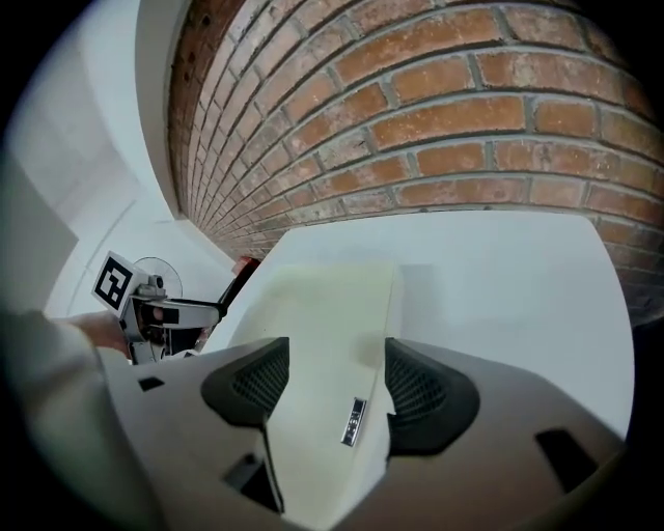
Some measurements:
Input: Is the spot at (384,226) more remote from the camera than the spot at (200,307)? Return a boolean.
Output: true
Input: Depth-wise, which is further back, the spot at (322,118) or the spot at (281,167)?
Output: spot at (281,167)
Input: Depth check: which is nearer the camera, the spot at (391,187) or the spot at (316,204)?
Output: spot at (391,187)
